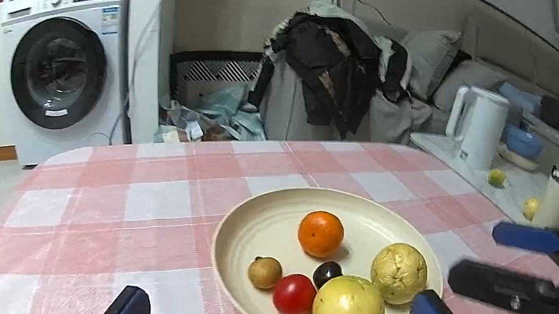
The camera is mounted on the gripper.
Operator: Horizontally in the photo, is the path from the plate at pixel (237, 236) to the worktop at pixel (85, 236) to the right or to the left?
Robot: left
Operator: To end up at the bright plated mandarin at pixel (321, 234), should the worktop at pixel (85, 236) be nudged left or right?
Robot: right
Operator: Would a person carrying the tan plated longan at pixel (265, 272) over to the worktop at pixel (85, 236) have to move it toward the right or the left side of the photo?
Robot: left
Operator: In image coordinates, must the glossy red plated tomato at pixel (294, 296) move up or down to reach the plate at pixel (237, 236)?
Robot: up
